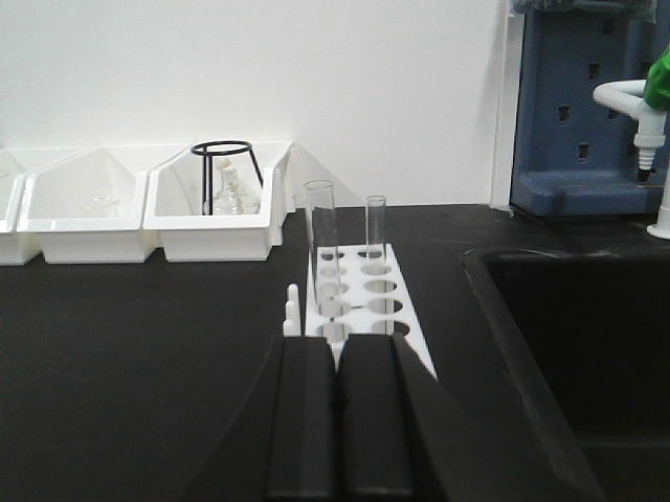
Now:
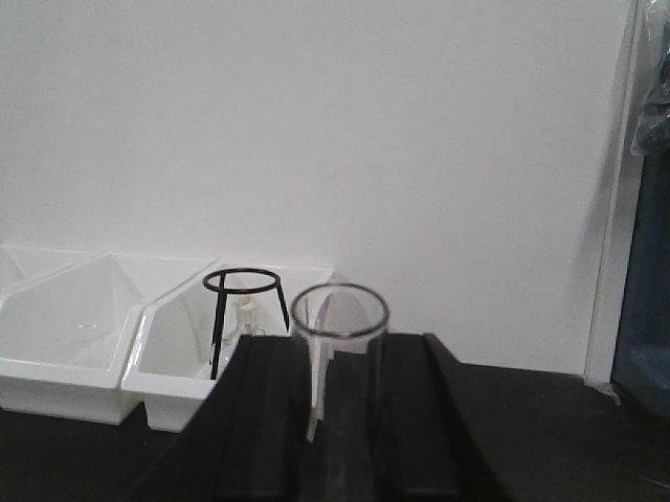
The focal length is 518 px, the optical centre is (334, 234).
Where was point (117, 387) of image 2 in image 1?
[141, 228]
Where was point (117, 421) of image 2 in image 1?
[142, 259]
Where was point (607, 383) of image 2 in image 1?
[507, 205]
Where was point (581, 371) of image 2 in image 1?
[488, 199]
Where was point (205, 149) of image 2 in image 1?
[172, 46]
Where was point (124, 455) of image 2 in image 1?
[154, 275]
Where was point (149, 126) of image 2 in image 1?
[120, 29]
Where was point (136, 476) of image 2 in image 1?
[167, 283]
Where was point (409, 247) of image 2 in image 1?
[351, 115]
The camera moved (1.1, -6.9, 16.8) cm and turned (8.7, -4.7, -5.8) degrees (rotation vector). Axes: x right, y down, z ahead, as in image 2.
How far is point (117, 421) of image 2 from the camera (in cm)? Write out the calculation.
Match in image 1: (142, 259)
Lens distortion: small
With the camera's turn undone = (142, 259) rotated by (-8.7, 4.7, 5.8) degrees = (181, 320)
Disparity in y = 320 − 421 = -101 px
Pixels from centre = 320 − 234 = 86 px
Depth = (focal length × move down − pixels from centre × move ahead) ÷ disparity = (518 × (-6.9) − 86 × 16.8) ÷ (-101) = (-3574.2 − 1444.8) ÷ (-101) = -5019 ÷ (-101) = 49.7 cm
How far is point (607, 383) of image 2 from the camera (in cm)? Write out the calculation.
Match in image 1: (507, 205)
Lens distortion: small
With the camera's turn undone = (507, 205) rotated by (-8.7, 4.7, 5.8) degrees = (555, 305)
Disparity in y = 305 − 383 = -78 px
Pixels from centre = 305 − 234 = 71 px
Depth = (focal length × move down − pixels from centre × move ahead) ÷ disparity = (518 × (-6.9) − 71 × 16.8) ÷ (-78) = (-3574.2 − 1192.8) ÷ (-78) = -4767 ÷ (-78) = 61.1 cm
